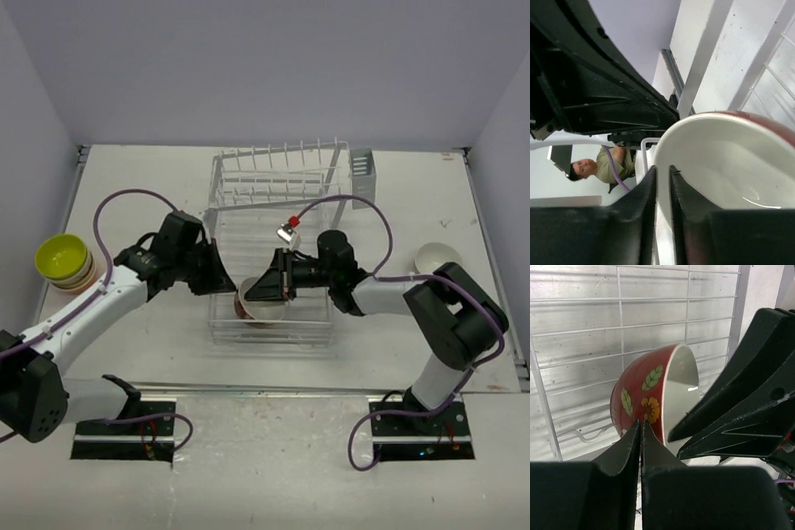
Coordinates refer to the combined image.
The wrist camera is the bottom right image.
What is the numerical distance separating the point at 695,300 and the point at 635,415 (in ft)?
0.702

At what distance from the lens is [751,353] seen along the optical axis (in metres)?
0.161

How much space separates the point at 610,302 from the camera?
23.3 cm

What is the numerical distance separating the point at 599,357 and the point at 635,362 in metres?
0.074

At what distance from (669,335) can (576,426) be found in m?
0.172

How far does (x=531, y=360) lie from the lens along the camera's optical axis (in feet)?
0.676

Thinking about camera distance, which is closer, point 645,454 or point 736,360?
point 645,454

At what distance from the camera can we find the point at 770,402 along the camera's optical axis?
143 millimetres

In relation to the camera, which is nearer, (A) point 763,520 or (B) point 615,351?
(A) point 763,520

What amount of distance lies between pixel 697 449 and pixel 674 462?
8.1 centimetres

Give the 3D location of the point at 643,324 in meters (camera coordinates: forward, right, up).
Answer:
(0.267, -0.024, 0.091)

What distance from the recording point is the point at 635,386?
172 mm

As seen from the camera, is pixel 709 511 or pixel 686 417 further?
pixel 686 417

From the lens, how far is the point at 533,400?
220 mm

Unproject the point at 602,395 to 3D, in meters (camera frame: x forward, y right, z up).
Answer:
(0.269, -0.076, 0.002)

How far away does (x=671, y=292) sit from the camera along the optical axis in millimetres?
275

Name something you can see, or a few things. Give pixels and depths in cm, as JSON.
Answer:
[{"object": "rack grid", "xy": [581, 348], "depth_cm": 23.2}]

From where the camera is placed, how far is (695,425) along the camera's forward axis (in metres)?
0.173
